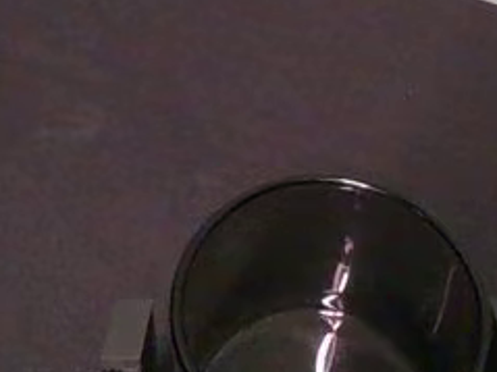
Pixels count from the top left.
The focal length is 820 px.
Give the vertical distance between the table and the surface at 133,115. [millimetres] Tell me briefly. It's 0 mm up.
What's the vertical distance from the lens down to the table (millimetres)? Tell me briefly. It's 210 mm up.
